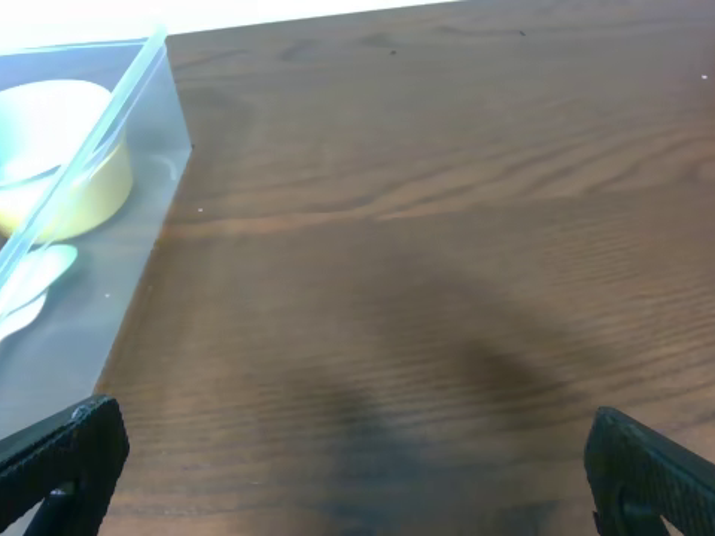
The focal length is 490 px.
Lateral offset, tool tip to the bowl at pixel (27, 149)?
Seen from the wrist camera, the bowl at pixel (27, 149) is offset from the fingertips by 23.7 centimetres left.
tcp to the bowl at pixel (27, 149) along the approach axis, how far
For the fingertips to be even with the bowl at pixel (27, 149), the arm must advance 28.0 centimetres.
